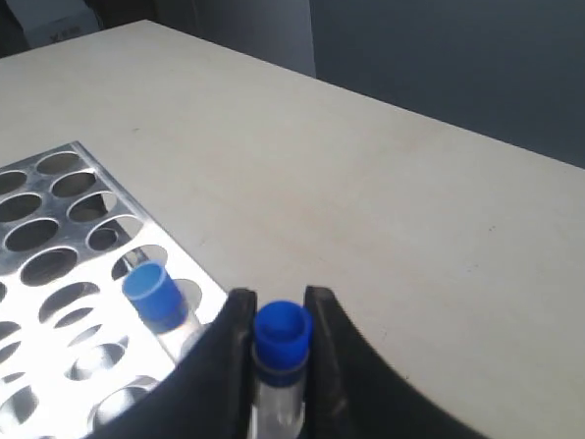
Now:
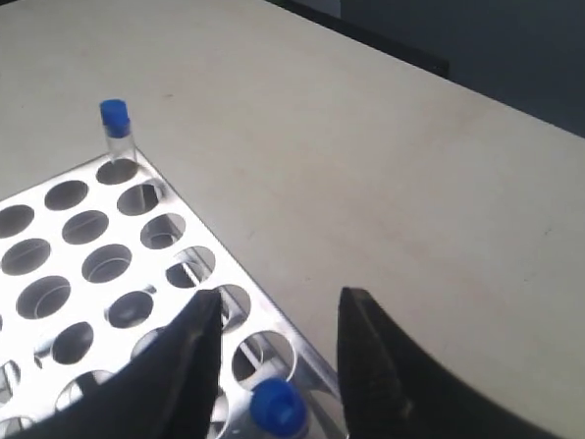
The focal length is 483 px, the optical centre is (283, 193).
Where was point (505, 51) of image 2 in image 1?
[466, 98]
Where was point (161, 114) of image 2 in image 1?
[125, 144]
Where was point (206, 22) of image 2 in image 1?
[178, 69]
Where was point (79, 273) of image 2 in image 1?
[2, 244]
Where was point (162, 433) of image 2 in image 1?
on the gripper
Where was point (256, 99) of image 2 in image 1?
[219, 129]
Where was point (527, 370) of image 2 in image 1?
[469, 352]
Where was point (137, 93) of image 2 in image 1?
[105, 128]
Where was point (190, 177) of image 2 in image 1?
[148, 195]
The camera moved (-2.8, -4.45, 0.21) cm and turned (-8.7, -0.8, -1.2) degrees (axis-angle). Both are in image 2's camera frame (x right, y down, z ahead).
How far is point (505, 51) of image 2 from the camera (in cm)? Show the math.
In image 1: (466, 98)
Lens distortion: small
With the camera's turn undone = (466, 98) rotated by (8.7, 0.8, 1.2) degrees = (485, 22)
Disparity in y = 22 - 51 = -29 px
Pixels from centre = 22 - 193 = -171 px
Depth = (focal length × move down - pixels from centre × move ahead) / disparity = (483 × (-4.45) - (-171) × 0.21) / (-29) = (-2149.35 - (-35.91)) / (-29) = -2113.44 / (-29) = 72.9 cm
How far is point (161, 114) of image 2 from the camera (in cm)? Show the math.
In image 1: (125, 144)
Lens distortion: small
With the camera's turn undone = (125, 144) rotated by (8.7, 0.8, 1.2) degrees = (130, 65)
Disparity in y = 65 - 114 = -49 px
Pixels from centre = 65 - 193 = -128 px
Depth = (focal length × move down - pixels from centre × move ahead) / disparity = (483 × (-4.45) - (-128) × 0.21) / (-49) = (-2149.35 - (-26.88)) / (-49) = -2122.47 / (-49) = 43.3 cm
